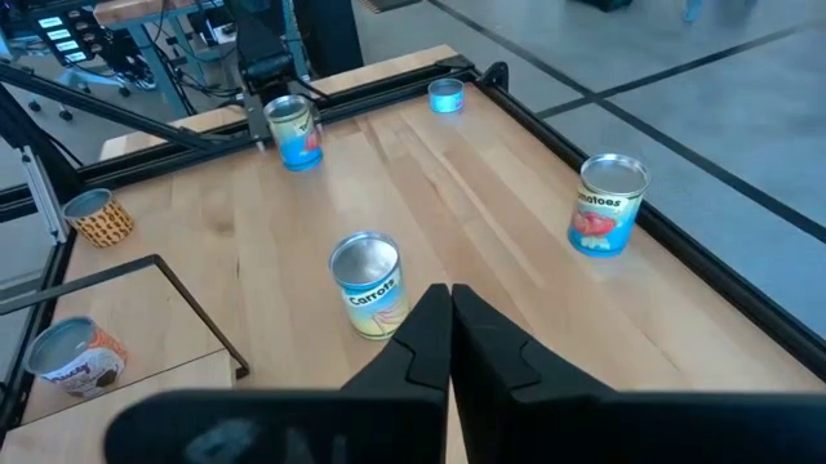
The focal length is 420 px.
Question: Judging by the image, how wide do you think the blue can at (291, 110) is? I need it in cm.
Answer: 6.5 centimetres.

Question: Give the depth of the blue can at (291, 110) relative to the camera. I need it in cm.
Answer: 62.7 centimetres.

